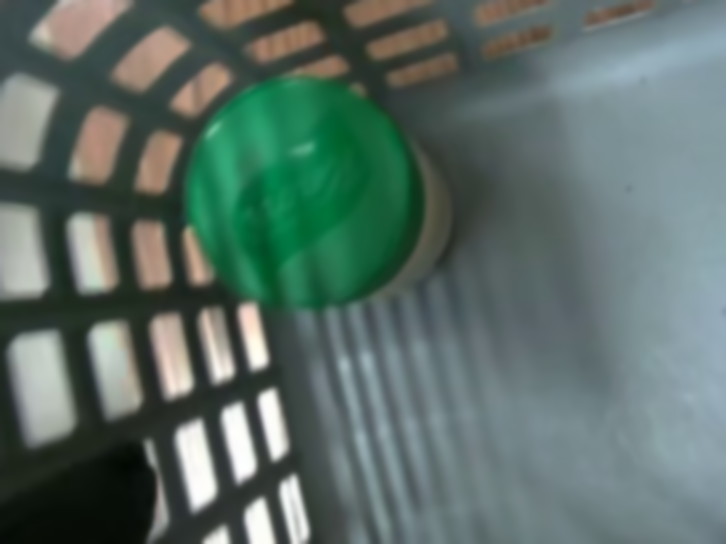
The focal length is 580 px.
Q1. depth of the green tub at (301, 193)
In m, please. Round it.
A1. Roughly 0.16 metres.

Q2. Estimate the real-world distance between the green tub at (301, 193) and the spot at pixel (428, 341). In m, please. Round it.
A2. That's roughly 0.10 metres.

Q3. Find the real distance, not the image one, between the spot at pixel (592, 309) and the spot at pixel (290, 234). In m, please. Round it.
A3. It comes to 0.13 metres.

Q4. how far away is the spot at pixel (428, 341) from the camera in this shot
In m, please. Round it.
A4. 0.24 metres.

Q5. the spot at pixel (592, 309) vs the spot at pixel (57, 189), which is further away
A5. My answer is the spot at pixel (592, 309).

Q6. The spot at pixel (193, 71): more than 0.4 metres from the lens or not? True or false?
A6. false

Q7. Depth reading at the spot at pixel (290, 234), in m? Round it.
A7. Depth: 0.16 metres.

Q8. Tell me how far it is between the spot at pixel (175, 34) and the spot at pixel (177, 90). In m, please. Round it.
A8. Around 0.02 metres, point to point.

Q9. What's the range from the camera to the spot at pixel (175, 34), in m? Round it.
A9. The depth is 0.16 metres.

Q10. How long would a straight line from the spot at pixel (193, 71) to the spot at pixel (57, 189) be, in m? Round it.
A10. Best guess: 0.05 metres.

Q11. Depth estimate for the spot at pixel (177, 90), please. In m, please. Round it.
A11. About 0.18 metres.

